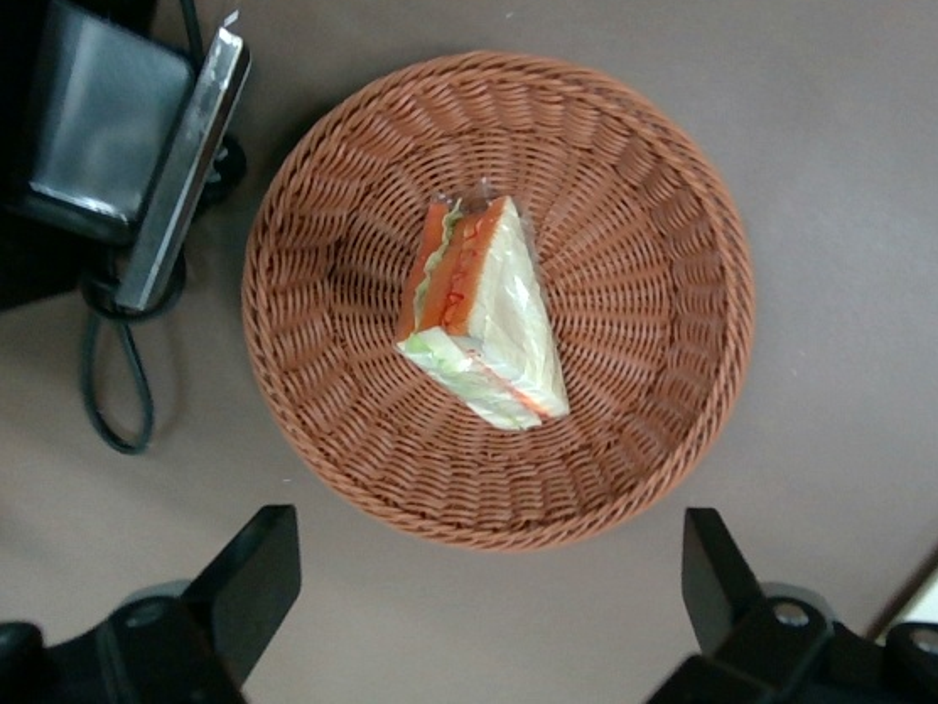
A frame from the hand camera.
Operator: Would the gripper have to move left to line up with the sandwich @ x=474, y=328?
Robot: yep
Operator: To get to the sandwich @ x=474, y=328 in this view, which way must the basket @ x=646, y=277 slide, left or right?
Robot: left
Operator: To widen the gap from the sandwich @ x=474, y=328, which vertical direction should the gripper move in the picture?
Robot: down
